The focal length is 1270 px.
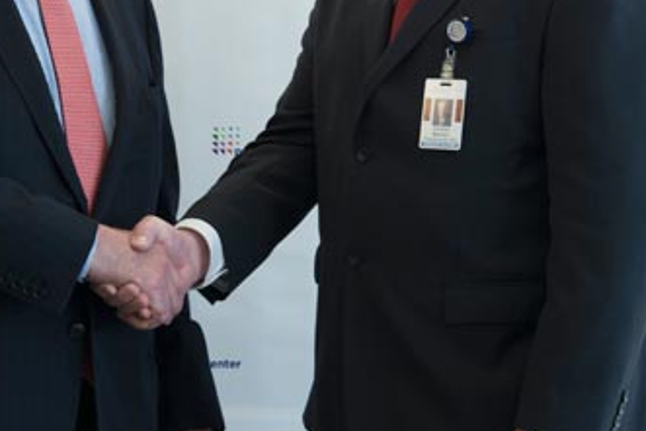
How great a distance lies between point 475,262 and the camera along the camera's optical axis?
179 cm

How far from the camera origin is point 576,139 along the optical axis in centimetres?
169

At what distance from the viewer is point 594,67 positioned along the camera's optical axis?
1.68 meters

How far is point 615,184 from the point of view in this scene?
1.67 meters

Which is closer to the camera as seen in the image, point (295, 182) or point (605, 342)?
point (605, 342)

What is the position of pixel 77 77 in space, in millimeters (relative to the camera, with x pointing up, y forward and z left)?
(230, 2081, 410)

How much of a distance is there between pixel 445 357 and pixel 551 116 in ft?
1.21

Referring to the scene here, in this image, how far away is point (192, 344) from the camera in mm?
2292

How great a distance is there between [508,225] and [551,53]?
24 centimetres

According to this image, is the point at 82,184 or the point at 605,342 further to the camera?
the point at 82,184

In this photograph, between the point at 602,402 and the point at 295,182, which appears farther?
the point at 295,182

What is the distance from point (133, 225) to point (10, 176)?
0.85ft

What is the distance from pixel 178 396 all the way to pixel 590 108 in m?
0.98

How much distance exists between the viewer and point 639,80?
169 centimetres

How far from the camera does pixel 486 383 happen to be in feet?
5.83

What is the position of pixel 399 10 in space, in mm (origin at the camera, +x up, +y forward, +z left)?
(309, 1905, -115)

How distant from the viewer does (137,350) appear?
2.12 meters

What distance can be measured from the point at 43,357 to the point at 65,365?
0.04 m

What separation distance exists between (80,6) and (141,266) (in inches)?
19.9

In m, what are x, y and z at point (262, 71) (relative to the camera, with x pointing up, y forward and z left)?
(0.34, 3.01, 0.14)

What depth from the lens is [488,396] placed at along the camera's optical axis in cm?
178
